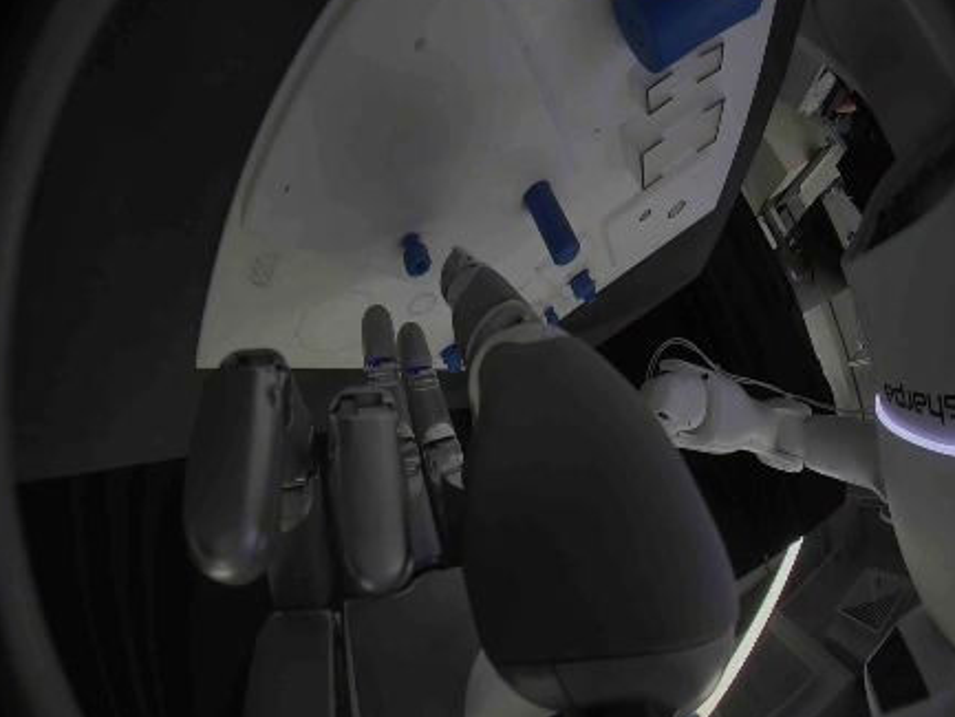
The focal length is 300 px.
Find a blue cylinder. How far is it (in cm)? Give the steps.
Pixel: (552, 223)
Edge pixels: (533, 186), (570, 261)
Apparent size = sqrt((570 - 533)^2 + (261 - 186)^2) = 84 px
Physical size: about 4.0 cm
Distance from the camera = focal length * physical size / apparent size = 300 * 4.0 / 84 = 14.3 cm
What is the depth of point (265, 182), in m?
0.07
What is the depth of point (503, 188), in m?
0.14
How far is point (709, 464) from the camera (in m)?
1.07
